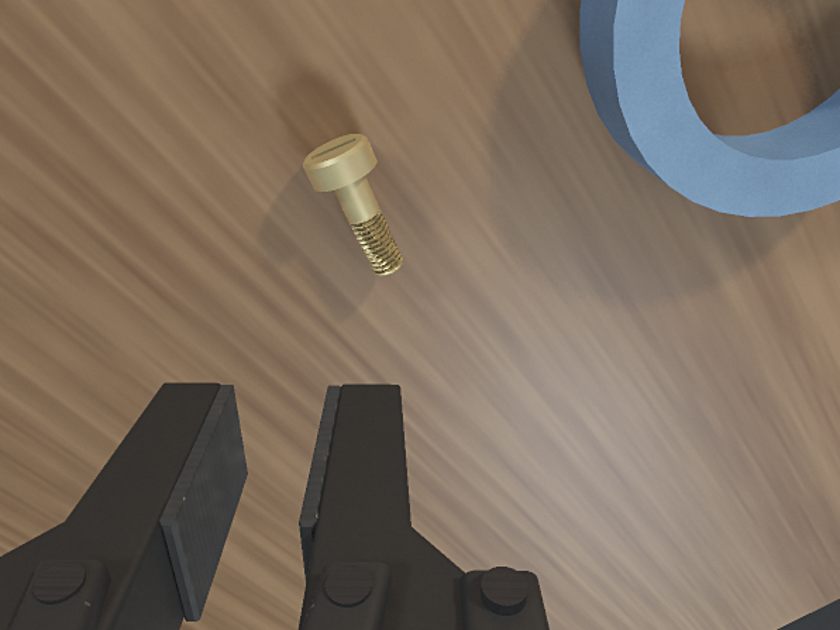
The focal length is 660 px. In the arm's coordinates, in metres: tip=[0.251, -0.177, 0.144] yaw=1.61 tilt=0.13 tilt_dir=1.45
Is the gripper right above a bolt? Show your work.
Bolt: pixel (355, 196)
Where the gripper would land: (301, 196)
Error right in the picture: about 0.015 m
Error up in the picture: about 0.004 m
Picture right, in the arm's axes = (cos(yaw), sin(yaw)) = (cos(1.61), sin(1.61)) = (-0.039, 0.999)
Picture up, in the arm's axes = (-sin(yaw), cos(yaw)) = (-0.999, -0.039)
Move = error right * picture right + error up * picture up = 0.015 * (-0.039, 0.999) + 0.004 * (-0.999, -0.039) = (-0.005, 0.015) m
Goal = tip + move = (0.251, -0.177) + (-0.005, 0.015) = (0.246, -0.162) m
Length of the move = sqrt((-0.005)^2 + 0.015^2) = 0.016 m
Lined up (within 0.02 m)? 0.016 < 0.02, so yes
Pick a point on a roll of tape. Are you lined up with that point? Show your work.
Roll of tape: pixel (674, 134)
Where the gripper would land: (301, 196)
Error right in the picture: about 0.098 m
Error up in the picture: about 0.021 m
Picture right, in the arm's axes = (cos(yaw), sin(yaw)) = (cos(1.61), sin(1.61)) = (-0.039, 0.999)
Picture up, in the arm's axes = (-sin(yaw), cos(yaw)) = (-0.999, -0.039)
Move = error right * picture right + error up * picture up = 0.098 * (-0.039, 0.999) + 0.021 * (-0.999, -0.039) = (-0.025, 0.097) m
Goal = tip + move = (0.251, -0.177) + (-0.025, 0.097) = (0.226, -0.080) m
Length of the move = sqrt((-0.025)^2 + 0.097^2) = 0.100 m
Lined up (within 0.02 m)? 0.100 >= 0.02, so no
